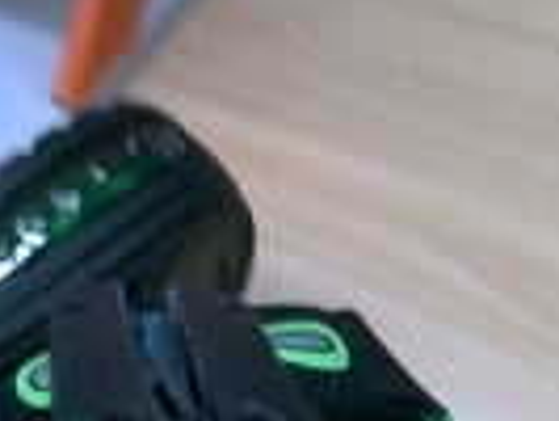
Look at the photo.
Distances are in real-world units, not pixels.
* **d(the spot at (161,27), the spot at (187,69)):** 1.7 cm.
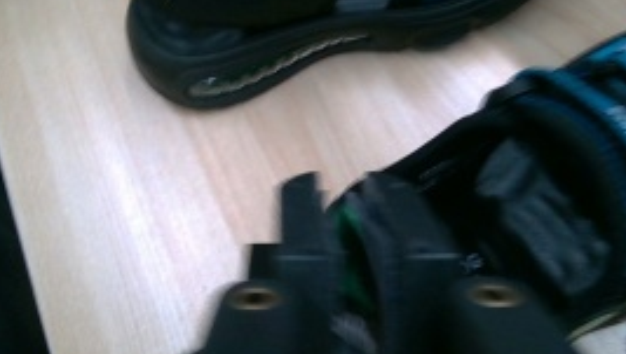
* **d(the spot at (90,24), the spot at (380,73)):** 14.8 cm.
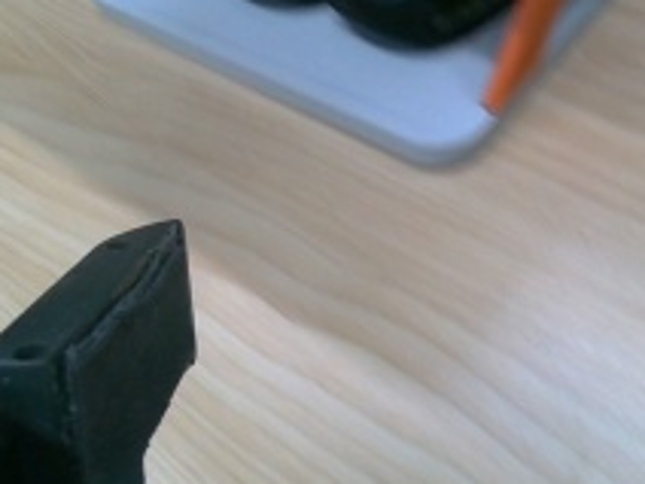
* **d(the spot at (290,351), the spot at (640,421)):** 11.5 cm.
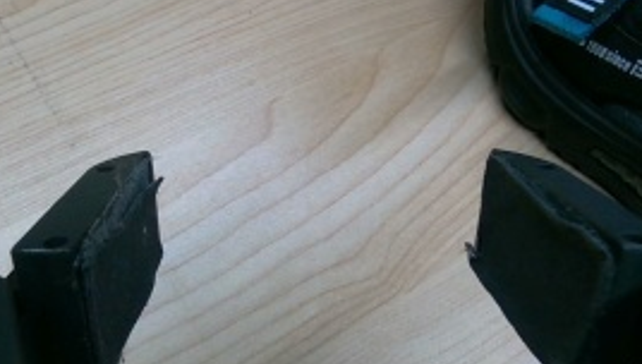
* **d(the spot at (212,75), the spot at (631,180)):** 15.8 cm.
